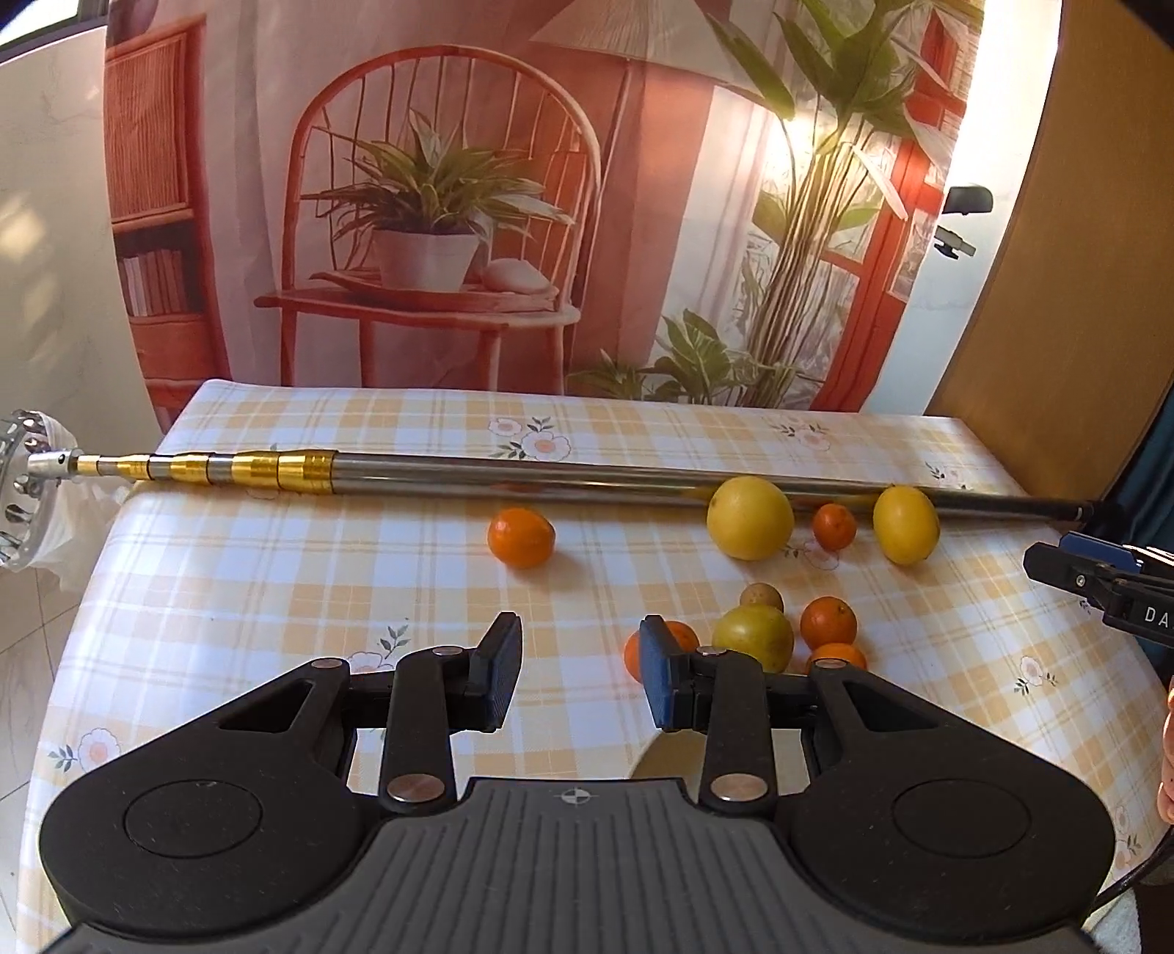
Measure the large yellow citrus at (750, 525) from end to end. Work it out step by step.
True size ≈ 5.6 cm
Endpoints: (750, 475), (750, 561)
Size in pixels = 561 − 475 = 86 px
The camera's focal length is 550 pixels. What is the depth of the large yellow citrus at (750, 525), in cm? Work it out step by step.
Distance = focal length × true size / size in pixels = 550 × 5.6 / 86 = 35.8 cm
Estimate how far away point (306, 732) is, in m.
0.068
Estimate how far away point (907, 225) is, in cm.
62.2
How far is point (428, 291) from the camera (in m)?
0.681
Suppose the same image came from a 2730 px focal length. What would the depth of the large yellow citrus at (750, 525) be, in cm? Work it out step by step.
Distance = focal length × true size / size in pixels = 2730 × 5.6 / 86 = 177.8 cm
